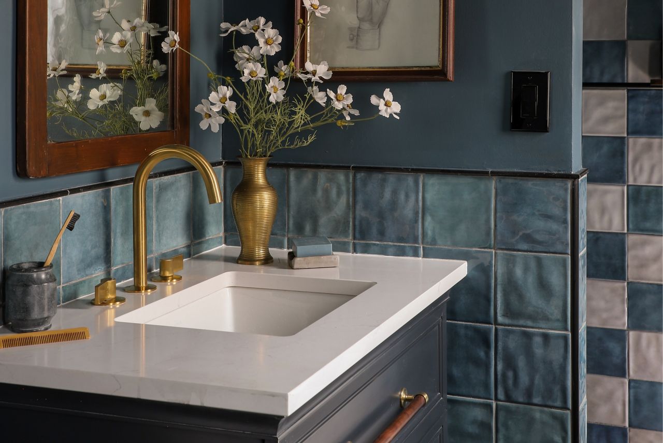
Input: For the bamboo toothbrush and the black light switch plate, which is farther from the camera?
Output: I think the black light switch plate.
Input: For the spot at 635,111 and the dark ceramic cup at pixel 30,296, how much farther from the camera is the first in metres?
Output: That's about 1.02 meters.
Input: the brass vase further than 1.1 meters from cam
Return a boolean.
Output: true
Input: what depth is the white undermount sink basin at
Use metres.
Output: It's about 2.25 meters away.
Input: Estimate depth: the spot at 374,202. Use metres.
Output: Its depth is about 2.42 meters.
